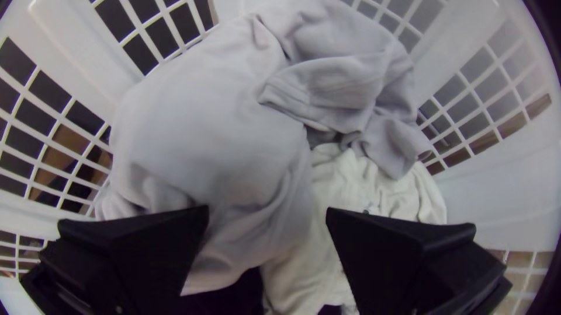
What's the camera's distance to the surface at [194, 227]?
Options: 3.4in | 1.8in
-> 3.4in
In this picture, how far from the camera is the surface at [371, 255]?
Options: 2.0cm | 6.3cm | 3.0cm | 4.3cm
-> 6.3cm
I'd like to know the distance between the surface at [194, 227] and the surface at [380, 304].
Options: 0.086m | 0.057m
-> 0.086m
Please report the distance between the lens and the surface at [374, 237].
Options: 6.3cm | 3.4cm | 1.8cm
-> 6.3cm
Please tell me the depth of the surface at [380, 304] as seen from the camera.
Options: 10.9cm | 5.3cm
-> 5.3cm
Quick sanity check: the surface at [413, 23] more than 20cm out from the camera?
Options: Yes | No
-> No
